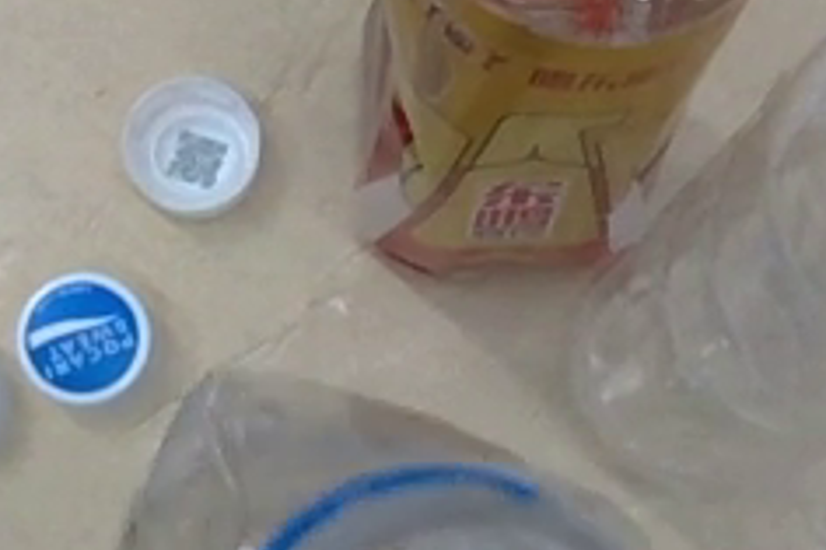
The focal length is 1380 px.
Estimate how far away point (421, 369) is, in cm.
31.6
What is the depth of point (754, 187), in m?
0.183
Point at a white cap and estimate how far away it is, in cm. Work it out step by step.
Location: (194, 131)
Edges: (192, 78), (192, 215)
Apparent size = 215 - 78 = 137 px
Real size ~ 3.1 cm
Distance from the camera = focal length * real size / apparent size = 1380 * 3.1 / 137 = 31.2 cm
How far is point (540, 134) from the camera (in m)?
0.213
